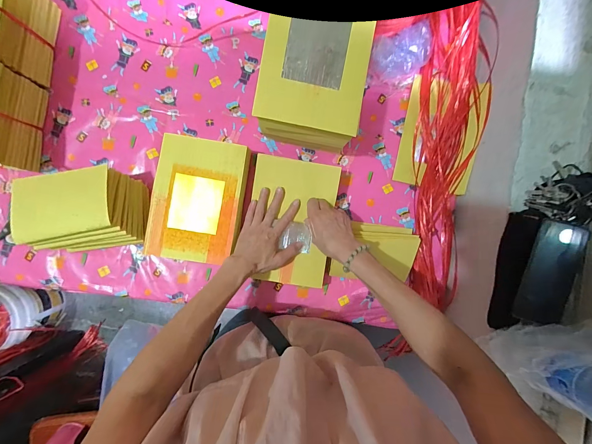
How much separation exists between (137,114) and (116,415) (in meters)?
0.53

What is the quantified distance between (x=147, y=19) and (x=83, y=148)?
29.4cm

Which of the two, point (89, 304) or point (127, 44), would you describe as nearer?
point (127, 44)

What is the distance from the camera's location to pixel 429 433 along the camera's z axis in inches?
9.42

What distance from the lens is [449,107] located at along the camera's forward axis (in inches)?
23.25

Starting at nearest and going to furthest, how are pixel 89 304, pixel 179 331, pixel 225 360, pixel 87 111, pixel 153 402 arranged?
pixel 153 402, pixel 179 331, pixel 225 360, pixel 87 111, pixel 89 304

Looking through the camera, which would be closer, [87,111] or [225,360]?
[225,360]

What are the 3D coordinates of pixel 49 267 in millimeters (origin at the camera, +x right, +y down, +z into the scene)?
(-495, 92, 558)

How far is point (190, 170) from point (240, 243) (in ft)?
0.54

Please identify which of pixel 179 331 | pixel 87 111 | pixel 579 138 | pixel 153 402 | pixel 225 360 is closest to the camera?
pixel 153 402

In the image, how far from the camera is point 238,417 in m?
0.24

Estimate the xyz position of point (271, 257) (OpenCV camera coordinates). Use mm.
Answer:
(-43, 63, 493)

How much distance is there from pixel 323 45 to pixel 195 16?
33.4 centimetres

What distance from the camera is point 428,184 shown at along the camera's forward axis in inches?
23.40

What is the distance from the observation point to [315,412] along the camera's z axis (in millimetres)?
274

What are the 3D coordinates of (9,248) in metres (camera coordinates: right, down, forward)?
(-0.564, 0.052, 0.547)

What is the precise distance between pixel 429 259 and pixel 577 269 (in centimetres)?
22.0

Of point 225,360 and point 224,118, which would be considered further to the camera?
point 224,118

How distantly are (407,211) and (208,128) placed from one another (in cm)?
45.9

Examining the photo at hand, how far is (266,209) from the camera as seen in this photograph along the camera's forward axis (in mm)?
534

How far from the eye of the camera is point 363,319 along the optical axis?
595 millimetres

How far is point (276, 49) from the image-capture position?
415 millimetres

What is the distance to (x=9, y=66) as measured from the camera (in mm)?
463
